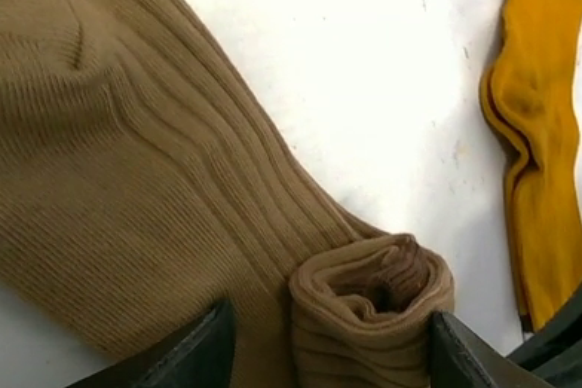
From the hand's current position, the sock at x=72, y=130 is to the left.
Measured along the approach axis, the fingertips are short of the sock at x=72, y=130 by 1.5 cm.
